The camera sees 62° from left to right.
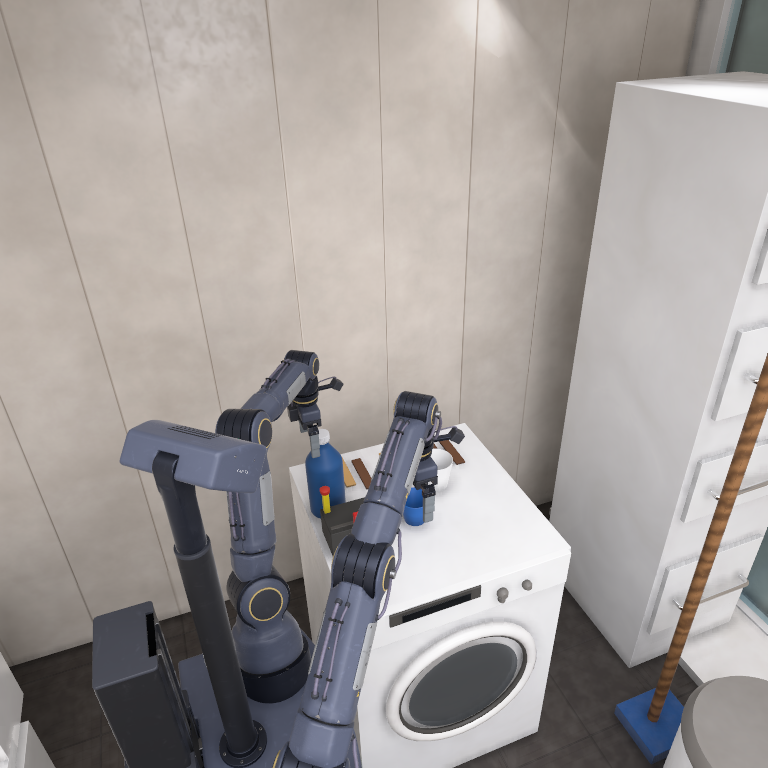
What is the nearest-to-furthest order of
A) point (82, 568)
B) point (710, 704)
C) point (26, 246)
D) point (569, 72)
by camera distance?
point (710, 704), point (26, 246), point (569, 72), point (82, 568)

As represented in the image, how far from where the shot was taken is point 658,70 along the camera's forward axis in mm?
2086

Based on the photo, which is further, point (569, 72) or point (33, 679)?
point (33, 679)

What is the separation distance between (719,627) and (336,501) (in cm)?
162.4

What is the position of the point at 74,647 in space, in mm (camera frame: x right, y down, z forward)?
(-1170, 996, 2396)

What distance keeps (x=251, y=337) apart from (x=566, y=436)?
1185 millimetres

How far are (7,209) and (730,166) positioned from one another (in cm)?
175.7

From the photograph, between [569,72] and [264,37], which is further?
[569,72]

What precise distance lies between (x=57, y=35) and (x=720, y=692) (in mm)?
2241

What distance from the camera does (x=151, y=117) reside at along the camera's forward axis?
1.628 m

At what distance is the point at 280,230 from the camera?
189.4cm

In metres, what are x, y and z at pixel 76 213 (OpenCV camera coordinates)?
(-0.813, -0.451, 1.674)

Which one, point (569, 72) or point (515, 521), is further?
point (569, 72)

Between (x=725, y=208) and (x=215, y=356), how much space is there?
1.475m

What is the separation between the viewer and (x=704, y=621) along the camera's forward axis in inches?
90.37

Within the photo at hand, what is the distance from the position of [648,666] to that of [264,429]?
1.823 metres

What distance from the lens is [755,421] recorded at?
146.4cm

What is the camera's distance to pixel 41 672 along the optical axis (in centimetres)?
231.0

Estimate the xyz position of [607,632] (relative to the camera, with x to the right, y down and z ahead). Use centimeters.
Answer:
(82.8, 92.0, 234.7)

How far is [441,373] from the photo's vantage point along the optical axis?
2.384 metres

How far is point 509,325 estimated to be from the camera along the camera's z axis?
238.8 cm

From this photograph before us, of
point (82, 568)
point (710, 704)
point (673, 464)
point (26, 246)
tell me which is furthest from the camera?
point (82, 568)

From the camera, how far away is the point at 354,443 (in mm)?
2399
